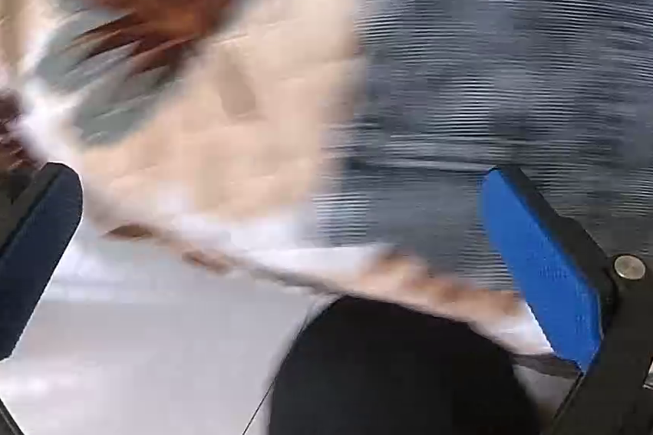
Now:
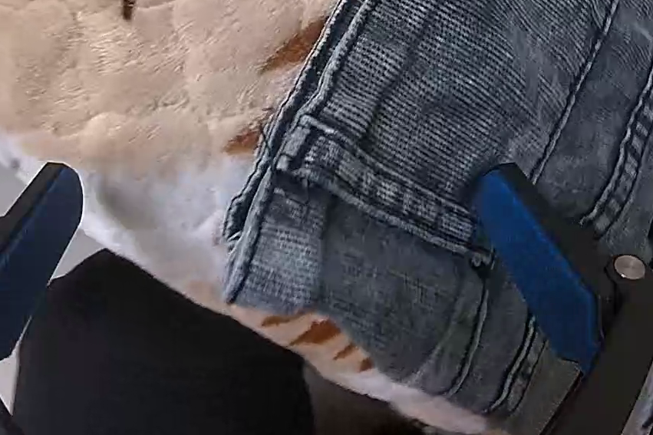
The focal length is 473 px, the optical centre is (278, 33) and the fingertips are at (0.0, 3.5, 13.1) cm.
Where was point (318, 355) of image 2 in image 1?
[469, 312]
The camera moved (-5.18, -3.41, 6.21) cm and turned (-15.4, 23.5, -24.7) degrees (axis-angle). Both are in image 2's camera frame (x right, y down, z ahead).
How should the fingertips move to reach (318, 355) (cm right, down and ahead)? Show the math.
Match in image 1: (469, 312)
Lens distortion: significant, but it mostly cancels in the depth
Without the rotation = (469, 312) rotated by (15.4, -23.5, 24.7) degrees = (172, 164)
Parallax in y = 164 - 355 = -191 px
Pixels from centre = 164 - 33 = 131 px
Depth = (focal length * move down - pixels from centre * move ahead) / parallax = (473 * (-3.41) - 131 * 6.21) / (-191) = (-1612.93 - 813.51) / (-191) = -2426.44 / (-191) = 12.7 cm
Right of the camera ~ 1.3 cm
Down from the camera ~ 10.5 cm
Offset = (right, down, depth) - fingertips = (1.3, 10.5, 12.7) - (0.0, 3.5, 13.1) = (1.3, 7.0, -0.4) cm
If I closed now, would that point be between the fingertips? no
